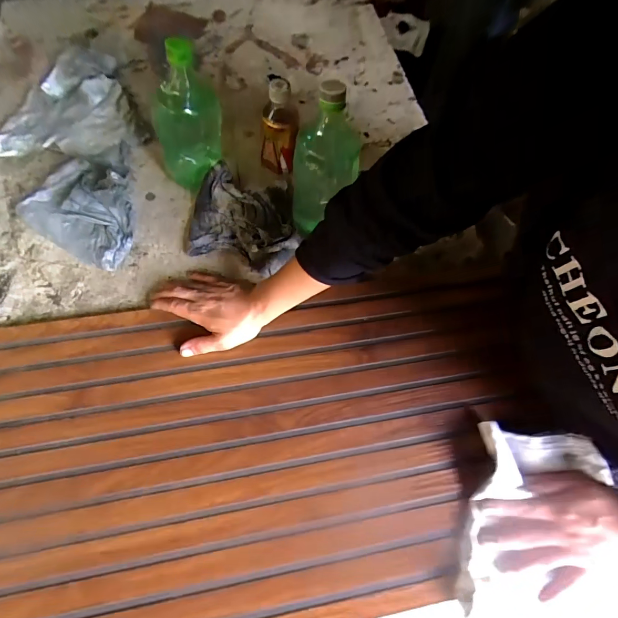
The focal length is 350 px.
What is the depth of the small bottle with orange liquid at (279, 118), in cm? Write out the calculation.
Edges: (281, 76), (278, 174)
Physical span ~ 14.7 cm
Apparent span = sqrt((281 - 278)**2 + (174 - 76)**2) = 98 px
Depth = focal length * physical span / apparent span = 350 * 14.7 / 98 = 52.5 cm
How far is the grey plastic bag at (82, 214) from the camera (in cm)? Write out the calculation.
Edges: (16, 213), (134, 213)
Physical span ~ 17.1 cm
Apparent span = 134 - 16 = 118 px
Depth = focal length * physical span / apparent span = 350 * 17.1 / 118 = 50.7 cm
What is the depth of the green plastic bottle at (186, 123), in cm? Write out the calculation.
Edges: (186, 38), (186, 189)
Physical span ~ 20.9 cm
Apparent span = 189 - 38 = 151 px
Depth = focal length * physical span / apparent span = 350 * 20.9 / 151 = 48.4 cm
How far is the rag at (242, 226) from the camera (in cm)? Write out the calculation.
Edges: (193, 205), (301, 238)
Physical span ~ 16.8 cm
Apparent span = sqrt((301 - 193)**2 + (238 - 205)**2) = 113 px
Depth = focal length * physical span / apparent span = 350 * 16.8 / 113 = 52.0 cm
